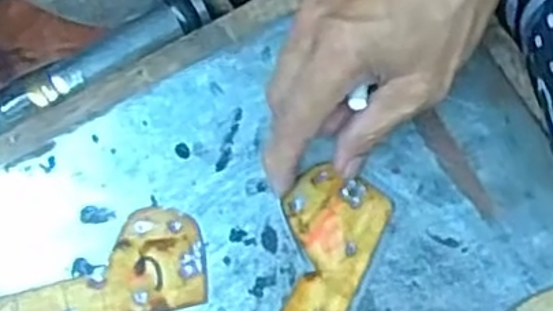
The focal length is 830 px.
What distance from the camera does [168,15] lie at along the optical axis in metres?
0.448

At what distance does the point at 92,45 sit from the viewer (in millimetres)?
454

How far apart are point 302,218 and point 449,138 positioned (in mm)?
85

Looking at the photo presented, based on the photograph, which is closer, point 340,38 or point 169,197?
point 340,38

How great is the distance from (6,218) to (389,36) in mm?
206

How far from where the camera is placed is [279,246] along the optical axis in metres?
0.406

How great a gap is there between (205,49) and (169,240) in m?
0.103

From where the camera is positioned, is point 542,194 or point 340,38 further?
point 542,194

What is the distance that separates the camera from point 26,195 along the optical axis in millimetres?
407

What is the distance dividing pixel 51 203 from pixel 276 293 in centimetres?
12.0

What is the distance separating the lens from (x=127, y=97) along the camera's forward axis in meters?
0.422

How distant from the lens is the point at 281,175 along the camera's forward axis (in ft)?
1.282

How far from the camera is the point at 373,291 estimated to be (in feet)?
1.315

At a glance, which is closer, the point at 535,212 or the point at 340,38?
the point at 340,38

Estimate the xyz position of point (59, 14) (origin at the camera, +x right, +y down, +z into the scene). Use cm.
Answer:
(-12.4, -8.1, 46.8)

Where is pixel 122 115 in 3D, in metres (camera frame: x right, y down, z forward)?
(-0.079, -0.020, 0.419)

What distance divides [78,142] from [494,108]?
21.2 centimetres

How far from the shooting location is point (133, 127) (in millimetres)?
417

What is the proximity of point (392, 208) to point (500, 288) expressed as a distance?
0.063 meters

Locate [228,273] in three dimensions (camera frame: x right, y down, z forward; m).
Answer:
(-0.023, 0.057, 0.401)

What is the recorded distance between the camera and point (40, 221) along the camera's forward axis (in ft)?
1.327
